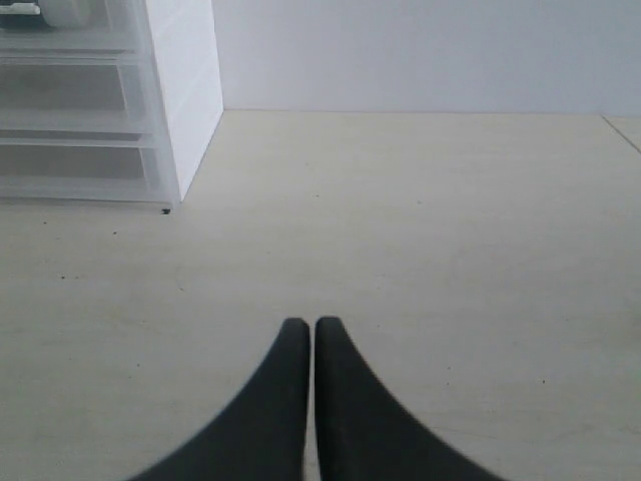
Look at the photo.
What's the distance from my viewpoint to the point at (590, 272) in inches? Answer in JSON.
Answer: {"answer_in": 16.1}
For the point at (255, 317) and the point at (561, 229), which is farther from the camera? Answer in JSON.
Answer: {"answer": "point at (561, 229)"}
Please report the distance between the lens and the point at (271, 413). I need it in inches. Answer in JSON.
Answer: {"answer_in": 3.0}
